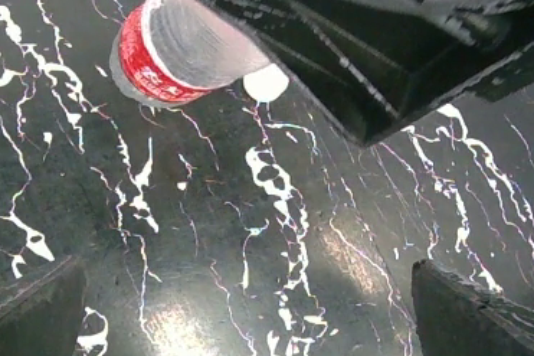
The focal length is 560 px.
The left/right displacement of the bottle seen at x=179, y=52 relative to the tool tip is 3.5 cm left.
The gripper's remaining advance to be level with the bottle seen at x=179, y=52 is 15.1 cm.
